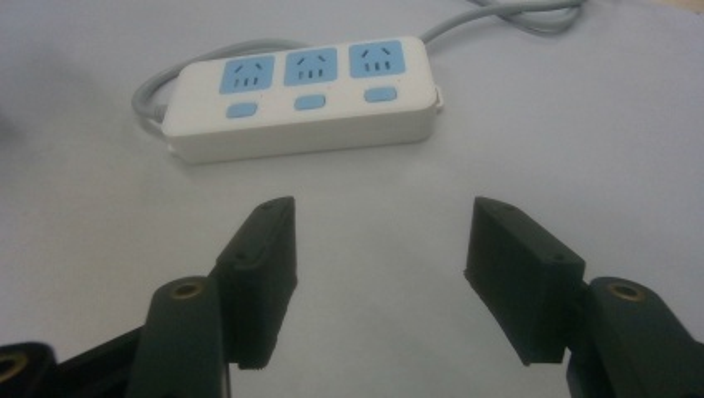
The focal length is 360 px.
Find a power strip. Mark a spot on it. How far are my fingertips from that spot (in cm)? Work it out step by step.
Where the fingertips would meet: at (379, 220), depth ~ 11.2 cm
Power strip: at (342, 95), depth ~ 21.5 cm
Forward = object depth - fingertip depth = 21.5 - 11.2 = 10.3 cm
Right of the fingertips ~ -1.4 cm
Down from the fingertips ~ -6.8 cm
Distance = sqrt(forward**2 + right**2 + down**2) = sqrt(10.3**2 + (-1.4)**2 + (-6.8)**2) = 12.4 cm
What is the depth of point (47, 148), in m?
0.26
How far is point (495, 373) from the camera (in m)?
0.15
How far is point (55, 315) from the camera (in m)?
0.19
